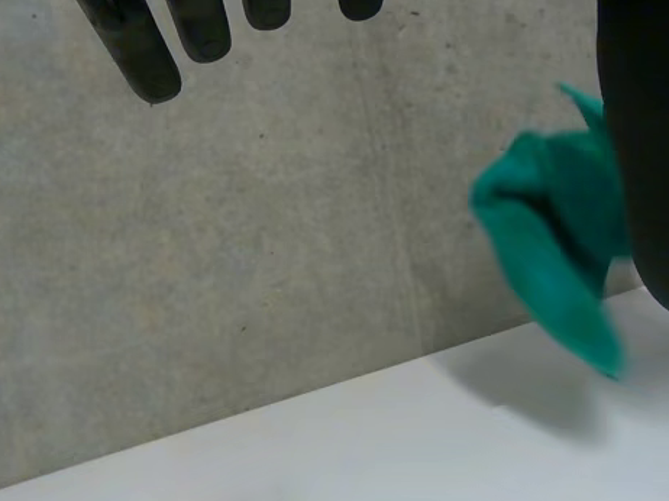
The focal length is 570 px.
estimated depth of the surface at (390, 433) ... 57.9 cm
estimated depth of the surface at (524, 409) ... 56.6 cm
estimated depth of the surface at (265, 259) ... 68.3 cm
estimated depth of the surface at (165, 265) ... 66.1 cm
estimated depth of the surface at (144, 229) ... 64.9 cm
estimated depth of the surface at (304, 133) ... 66.8 cm
